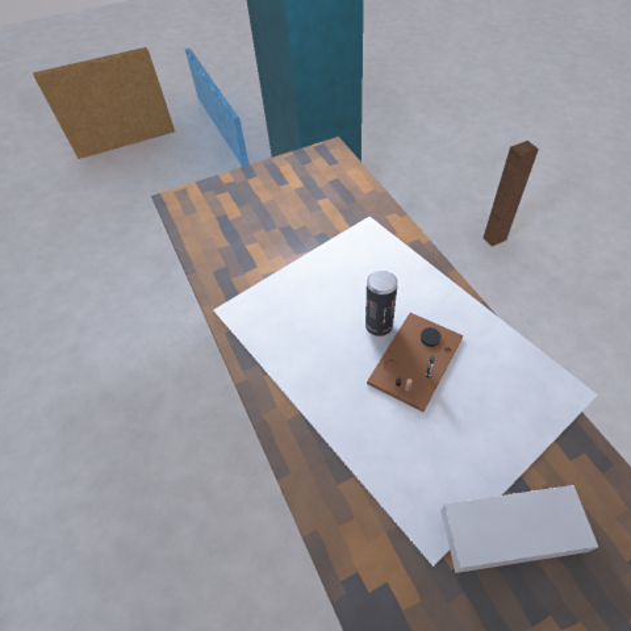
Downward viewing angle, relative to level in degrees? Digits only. 54
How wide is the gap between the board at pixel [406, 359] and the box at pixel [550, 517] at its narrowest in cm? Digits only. 15.9
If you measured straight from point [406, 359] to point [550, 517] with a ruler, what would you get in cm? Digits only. 33.1
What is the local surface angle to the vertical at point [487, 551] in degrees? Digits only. 90
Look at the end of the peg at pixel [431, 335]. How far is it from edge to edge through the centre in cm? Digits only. 3.7
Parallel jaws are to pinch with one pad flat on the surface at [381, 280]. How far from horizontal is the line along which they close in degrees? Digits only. 90
